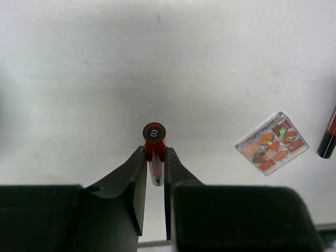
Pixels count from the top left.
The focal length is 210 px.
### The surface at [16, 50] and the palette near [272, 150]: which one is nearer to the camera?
The surface at [16, 50].

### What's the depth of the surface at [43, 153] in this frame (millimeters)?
221 millimeters.

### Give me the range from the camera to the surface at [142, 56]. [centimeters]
17.7 centimeters.

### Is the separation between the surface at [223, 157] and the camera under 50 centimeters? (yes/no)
Yes.

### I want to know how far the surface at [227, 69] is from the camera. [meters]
0.193 meters.

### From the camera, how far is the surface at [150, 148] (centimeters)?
12.7 centimeters.

